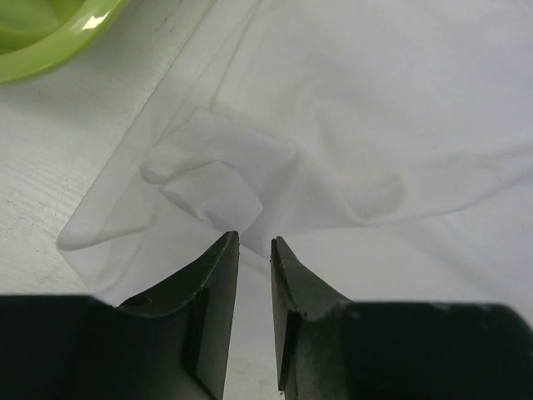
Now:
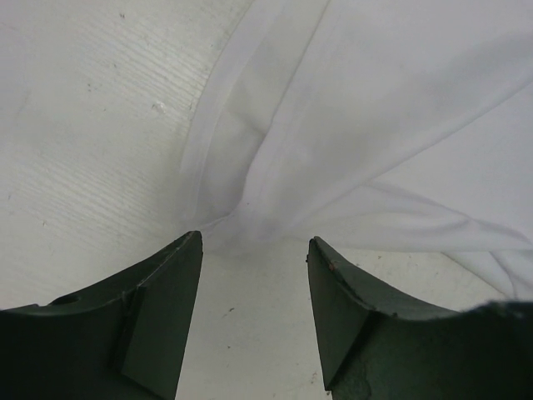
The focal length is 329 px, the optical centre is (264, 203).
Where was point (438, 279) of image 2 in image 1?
out of view
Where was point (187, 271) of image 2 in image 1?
on the gripper
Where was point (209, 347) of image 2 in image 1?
out of view
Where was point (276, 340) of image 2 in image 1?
out of view
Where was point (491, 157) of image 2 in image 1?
hidden
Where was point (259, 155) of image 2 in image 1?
hidden
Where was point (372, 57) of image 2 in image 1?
hidden
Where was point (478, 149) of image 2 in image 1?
hidden
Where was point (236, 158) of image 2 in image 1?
hidden
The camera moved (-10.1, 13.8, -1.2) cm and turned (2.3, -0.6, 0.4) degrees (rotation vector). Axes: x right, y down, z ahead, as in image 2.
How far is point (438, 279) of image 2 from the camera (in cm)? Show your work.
In image 1: out of view, so can't triangulate
Depth by eye ≈ 27.8 cm
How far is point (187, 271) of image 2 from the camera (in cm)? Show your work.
In image 1: it moves with the camera, so can't triangulate
Depth by eye ≈ 12.6 cm
